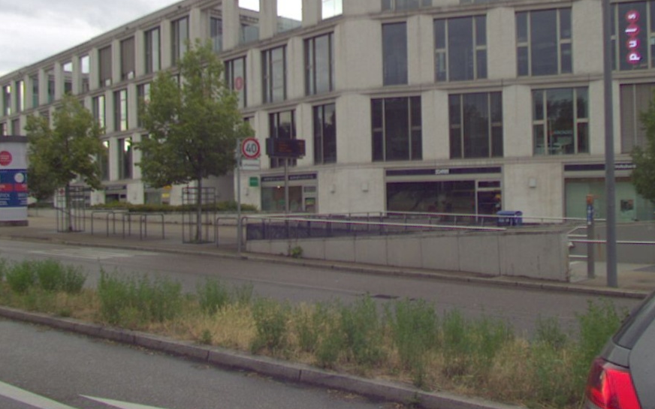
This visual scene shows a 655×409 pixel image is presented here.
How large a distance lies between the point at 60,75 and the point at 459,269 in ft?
207

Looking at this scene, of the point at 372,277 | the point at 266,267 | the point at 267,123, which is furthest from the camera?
the point at 267,123

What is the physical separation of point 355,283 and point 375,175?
80.4ft

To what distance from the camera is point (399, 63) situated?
4314 cm

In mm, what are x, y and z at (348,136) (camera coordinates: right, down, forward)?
(1145, -3604, 40540)

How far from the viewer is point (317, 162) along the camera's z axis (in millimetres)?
43210

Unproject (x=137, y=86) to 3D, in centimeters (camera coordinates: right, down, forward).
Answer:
(-1498, -908, 5904)

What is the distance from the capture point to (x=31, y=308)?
9370 millimetres

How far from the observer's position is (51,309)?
924cm

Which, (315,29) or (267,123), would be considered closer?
(315,29)

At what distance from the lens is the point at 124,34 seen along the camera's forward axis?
61.0m

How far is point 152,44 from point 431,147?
29.3m

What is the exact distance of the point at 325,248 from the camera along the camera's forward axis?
19241 millimetres

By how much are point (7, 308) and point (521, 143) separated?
31934 millimetres

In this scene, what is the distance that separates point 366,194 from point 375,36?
27.3ft

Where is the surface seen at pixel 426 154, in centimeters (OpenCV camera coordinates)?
(522, -257, 3935)

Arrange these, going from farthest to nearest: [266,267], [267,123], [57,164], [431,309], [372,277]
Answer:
[267,123] → [57,164] → [266,267] → [372,277] → [431,309]

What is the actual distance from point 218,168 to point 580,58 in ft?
67.6

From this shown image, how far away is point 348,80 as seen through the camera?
133 ft

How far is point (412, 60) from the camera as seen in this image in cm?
3954

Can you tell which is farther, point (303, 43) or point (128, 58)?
point (128, 58)

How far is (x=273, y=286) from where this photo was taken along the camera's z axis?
48.4ft

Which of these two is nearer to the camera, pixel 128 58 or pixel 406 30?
pixel 406 30
